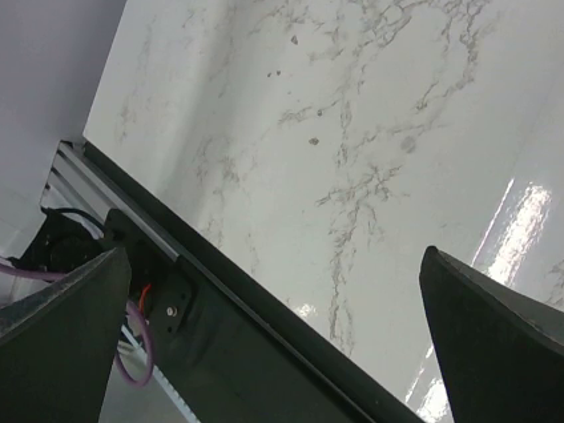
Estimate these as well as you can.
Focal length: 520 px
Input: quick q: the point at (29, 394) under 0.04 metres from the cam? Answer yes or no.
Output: no
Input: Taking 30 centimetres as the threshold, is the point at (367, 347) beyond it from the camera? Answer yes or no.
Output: yes
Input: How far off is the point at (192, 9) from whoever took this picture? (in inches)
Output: 23.5
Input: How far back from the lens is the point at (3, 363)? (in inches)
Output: 3.2
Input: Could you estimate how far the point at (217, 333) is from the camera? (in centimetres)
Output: 50.5
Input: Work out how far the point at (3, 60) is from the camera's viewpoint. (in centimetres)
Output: 69.6
